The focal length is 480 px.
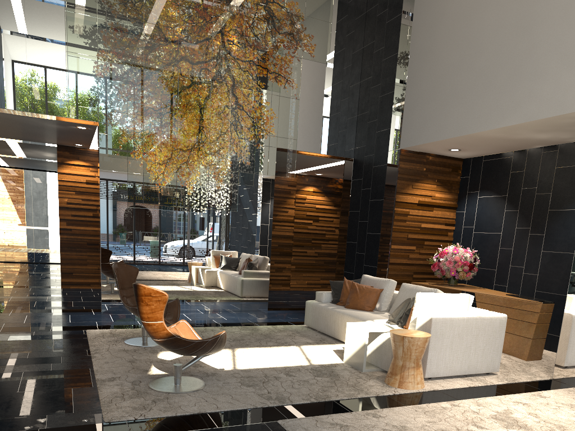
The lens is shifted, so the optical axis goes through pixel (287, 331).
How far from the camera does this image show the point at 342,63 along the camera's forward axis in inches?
329

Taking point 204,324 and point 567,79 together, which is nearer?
point 567,79

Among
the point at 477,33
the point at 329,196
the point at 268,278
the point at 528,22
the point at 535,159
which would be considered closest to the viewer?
the point at 528,22

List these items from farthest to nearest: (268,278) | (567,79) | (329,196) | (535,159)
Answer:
(329,196), (268,278), (535,159), (567,79)

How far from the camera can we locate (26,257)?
15.0 metres

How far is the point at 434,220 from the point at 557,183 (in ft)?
6.46

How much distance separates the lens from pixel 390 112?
25.6 feet

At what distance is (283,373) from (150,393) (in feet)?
4.53

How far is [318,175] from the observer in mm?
11590

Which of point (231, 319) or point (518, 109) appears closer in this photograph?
point (518, 109)

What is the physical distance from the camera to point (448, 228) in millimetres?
8292

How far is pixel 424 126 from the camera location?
708cm

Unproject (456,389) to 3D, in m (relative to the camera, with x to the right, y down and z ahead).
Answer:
(1.65, 0.56, 4.73)

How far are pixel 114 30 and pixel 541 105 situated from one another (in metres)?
5.20

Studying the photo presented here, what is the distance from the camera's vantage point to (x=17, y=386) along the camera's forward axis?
4.03 m

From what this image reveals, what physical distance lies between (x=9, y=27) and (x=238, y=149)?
131 inches

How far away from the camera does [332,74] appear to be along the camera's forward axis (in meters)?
8.33

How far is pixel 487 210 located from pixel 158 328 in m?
5.98

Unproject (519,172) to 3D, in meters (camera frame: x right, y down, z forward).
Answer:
(3.42, -2.35, 7.13)

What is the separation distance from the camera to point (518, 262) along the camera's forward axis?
720cm

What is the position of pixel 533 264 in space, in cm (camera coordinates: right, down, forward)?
(354, -97, 696)

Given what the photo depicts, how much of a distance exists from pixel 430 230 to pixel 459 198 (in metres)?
0.76
